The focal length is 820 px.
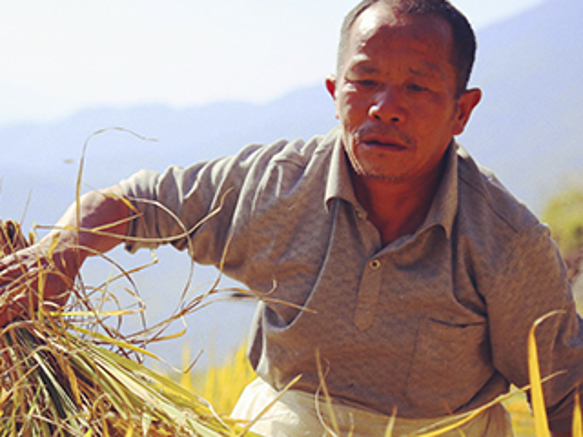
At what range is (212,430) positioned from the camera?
1.19 m

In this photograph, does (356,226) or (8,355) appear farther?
(356,226)

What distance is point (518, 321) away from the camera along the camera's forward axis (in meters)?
1.65

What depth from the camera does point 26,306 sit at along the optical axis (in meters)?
1.28

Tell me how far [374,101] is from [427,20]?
0.60 ft

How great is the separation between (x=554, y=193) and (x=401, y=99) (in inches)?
848

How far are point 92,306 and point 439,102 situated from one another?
0.75 metres

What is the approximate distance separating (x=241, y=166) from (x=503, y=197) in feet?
1.84

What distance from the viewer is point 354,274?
1.70 metres

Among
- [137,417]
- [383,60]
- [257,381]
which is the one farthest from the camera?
[257,381]

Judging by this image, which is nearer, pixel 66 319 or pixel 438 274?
pixel 66 319

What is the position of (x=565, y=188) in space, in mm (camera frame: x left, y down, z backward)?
(-7219, -789, -21997)

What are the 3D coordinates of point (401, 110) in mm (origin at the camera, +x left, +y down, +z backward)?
(-206, -203, -1552)

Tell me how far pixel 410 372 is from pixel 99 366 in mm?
708

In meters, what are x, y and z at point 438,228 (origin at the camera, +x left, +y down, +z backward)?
(-0.30, 0.02, -1.69)

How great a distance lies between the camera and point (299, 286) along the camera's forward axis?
5.66 feet

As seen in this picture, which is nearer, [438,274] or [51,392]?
[51,392]

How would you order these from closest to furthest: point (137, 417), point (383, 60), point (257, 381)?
point (137, 417) → point (383, 60) → point (257, 381)

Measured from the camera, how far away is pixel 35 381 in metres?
1.25

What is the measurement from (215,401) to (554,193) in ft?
66.9

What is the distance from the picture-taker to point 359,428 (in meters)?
1.66

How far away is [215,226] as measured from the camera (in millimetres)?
1791

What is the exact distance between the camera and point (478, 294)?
1684 millimetres
